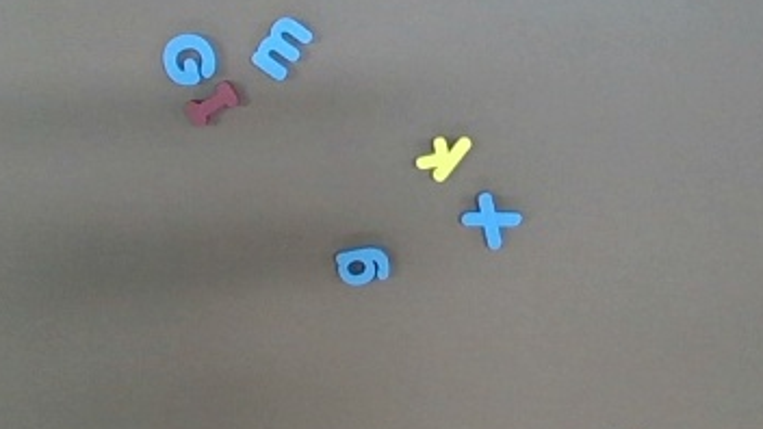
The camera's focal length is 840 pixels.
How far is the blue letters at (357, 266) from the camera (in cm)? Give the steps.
True span ≈ 3.5 cm
Endpoints: (336, 270), (390, 262)
Span in pixels = √((390 - 336)² + (270 - 262)²) = 55 px
Depth = focal length × true span / span in pixels = 840 × 3.5 / 55 = 53.5 cm
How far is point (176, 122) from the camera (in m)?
0.529
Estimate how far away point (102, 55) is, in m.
0.521
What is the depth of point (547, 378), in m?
0.564
